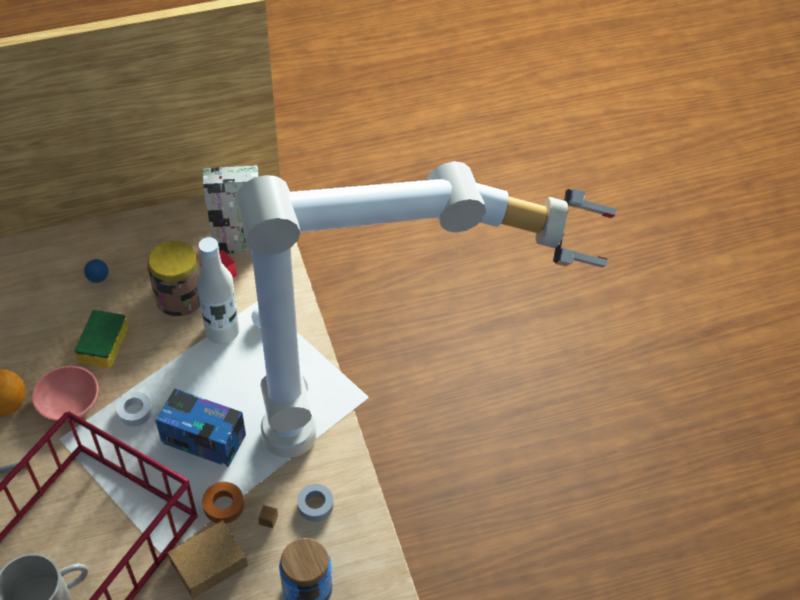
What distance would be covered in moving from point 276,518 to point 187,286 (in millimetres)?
442

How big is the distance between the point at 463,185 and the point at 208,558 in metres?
0.67

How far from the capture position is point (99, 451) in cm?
180.3

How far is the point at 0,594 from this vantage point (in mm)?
1636

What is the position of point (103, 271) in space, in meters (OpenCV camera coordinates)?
(-0.530, -0.051, 2.037)

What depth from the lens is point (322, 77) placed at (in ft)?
11.74

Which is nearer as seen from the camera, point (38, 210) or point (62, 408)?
point (62, 408)

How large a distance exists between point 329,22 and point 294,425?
7.378ft

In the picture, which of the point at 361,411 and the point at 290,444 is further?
the point at 361,411

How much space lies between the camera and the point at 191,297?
1988 millimetres

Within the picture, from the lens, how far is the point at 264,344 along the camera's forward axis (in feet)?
5.40

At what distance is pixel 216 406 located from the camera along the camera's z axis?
1821mm

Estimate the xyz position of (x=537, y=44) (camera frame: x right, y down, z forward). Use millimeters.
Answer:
(446, -829, 3701)

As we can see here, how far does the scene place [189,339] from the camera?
6.529 feet

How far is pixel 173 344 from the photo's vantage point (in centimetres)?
198.3

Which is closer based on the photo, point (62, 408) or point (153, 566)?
point (153, 566)

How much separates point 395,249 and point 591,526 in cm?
95.1

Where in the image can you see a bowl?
(65, 392)
